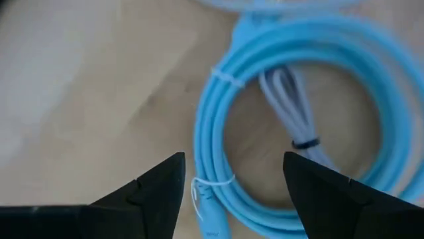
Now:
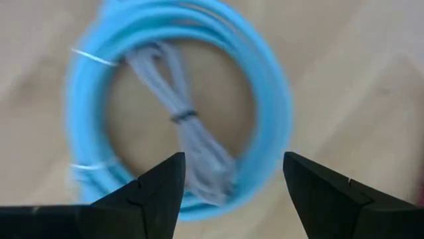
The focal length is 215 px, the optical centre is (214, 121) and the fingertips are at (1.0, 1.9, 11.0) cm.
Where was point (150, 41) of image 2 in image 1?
[281, 65]
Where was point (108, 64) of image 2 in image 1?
[239, 87]
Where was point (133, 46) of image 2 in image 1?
[266, 69]
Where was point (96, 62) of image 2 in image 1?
[230, 84]
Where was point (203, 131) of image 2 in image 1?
[325, 159]
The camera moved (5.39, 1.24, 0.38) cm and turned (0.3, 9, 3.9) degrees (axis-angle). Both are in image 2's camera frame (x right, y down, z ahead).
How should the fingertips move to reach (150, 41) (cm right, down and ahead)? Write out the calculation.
Match in image 1: (281, 65)
Lens distortion: small
With the camera's turn undone = (281, 65) rotated by (-0.3, -9, -3.9) degrees = (242, 65)
Parallax in x = 242 - 150 = 92 px
Pixels from centre = 242 - 214 = 28 px
Depth = (focal length × move right - pixels from centre × move ahead) / parallax = (215 × 5.39 - 28 × 0.38) / 92 = (1158.85 - 10.64) / 92 = 1148.21 / 92 = 12.5 cm
Right of the camera = (x - centre x) × depth / focal length = (150 - 214) × 12.5 / 215 = -3.7 cm
Down from the camera = (y - centre y) × depth / focal length = (41 - 121) × 12.5 / 215 = -4.7 cm
Offset = (right, down, depth) - fingertips = (-3.7, -4.7, 12.5) - (1.0, 1.9, 11.0) = (-4.7, -6.6, 1.5) cm
If I closed now, would that point be between the fingertips? no
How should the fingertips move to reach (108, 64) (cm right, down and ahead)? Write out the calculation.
Match in image 1: (239, 87)
Lens distortion: small
With the camera's turn undone = (239, 87) rotated by (-0.3, -9, -3.9) degrees = (203, 88)
Parallax in x = 203 - 108 = 95 px
Pixels from centre = 203 - 214 = -11 px
Depth = (focal length × move right - pixels from centre × move ahead) / parallax = (215 × 5.39 - (-11) × 0.38) / 95 = (1158.85 - (-4.18)) / 95 = 1163.03 / 95 = 12.2 cm
Right of the camera = (x - centre x) × depth / focal length = (108 - 214) × 12.2 / 215 = -6.0 cm
Down from the camera = (y - centre y) × depth / focal length = (64 - 121) × 12.2 / 215 = -3.2 cm
Offset = (right, down, depth) - fingertips = (-6.0, -3.2, 12.2) - (1.0, 1.9, 11.0) = (-7.0, -5.1, 1.2) cm
If I closed now, would that point be between the fingertips? no
